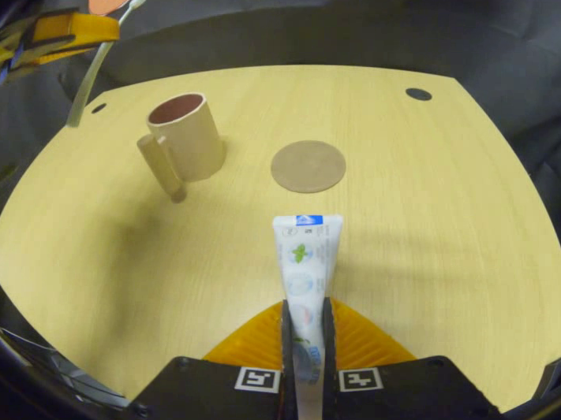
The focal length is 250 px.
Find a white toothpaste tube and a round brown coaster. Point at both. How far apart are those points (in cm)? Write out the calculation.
White toothpaste tube: at (305, 255), depth ≈ 13.6 cm
Round brown coaster: at (308, 165), depth ≈ 30.0 cm
Gap across the image ≈ 7.5 cm
Depth gap = 30.0 - 13.6 = 16.4 cm
Distance = √(gap across the image² + depth gap²) = √(7.5² + 16.4²) = 18.0 cm
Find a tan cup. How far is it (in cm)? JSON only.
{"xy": [185, 137], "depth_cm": 23.8}
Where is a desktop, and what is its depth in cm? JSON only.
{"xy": [438, 232], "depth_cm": 23.6}
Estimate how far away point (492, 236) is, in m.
0.228
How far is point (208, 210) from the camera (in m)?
0.260
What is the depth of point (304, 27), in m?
0.456
